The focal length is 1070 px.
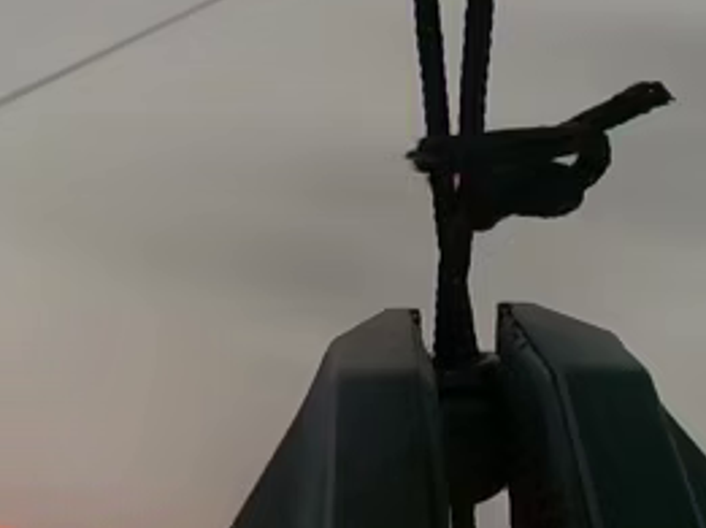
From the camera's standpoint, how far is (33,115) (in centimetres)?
27.8

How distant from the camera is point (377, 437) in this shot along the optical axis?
7.4 centimetres

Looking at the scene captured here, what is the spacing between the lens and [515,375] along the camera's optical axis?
0.281ft

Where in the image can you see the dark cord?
(453, 128)

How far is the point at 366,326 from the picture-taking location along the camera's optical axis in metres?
0.092

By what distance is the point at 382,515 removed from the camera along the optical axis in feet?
0.221

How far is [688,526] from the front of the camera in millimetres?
67

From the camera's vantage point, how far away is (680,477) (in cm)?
7.0

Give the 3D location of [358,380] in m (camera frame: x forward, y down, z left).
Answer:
(0.079, 0.009, 0.000)

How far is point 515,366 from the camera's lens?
0.282 feet
